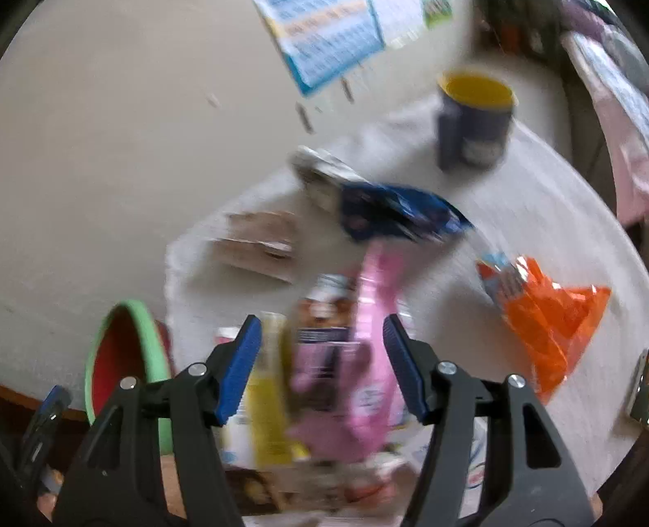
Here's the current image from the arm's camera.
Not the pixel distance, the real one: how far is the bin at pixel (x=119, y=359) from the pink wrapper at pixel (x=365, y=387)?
0.434 metres.
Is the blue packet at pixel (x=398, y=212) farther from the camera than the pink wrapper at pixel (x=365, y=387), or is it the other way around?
The blue packet.
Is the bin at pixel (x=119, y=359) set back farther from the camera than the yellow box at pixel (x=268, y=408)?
Yes.
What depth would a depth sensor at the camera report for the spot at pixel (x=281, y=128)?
0.512 metres.
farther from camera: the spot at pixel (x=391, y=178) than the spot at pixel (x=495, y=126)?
Yes.
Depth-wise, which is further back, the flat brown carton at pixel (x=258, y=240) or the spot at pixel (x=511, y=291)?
The flat brown carton at pixel (x=258, y=240).
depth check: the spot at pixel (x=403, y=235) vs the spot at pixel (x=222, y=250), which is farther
The spot at pixel (x=222, y=250).
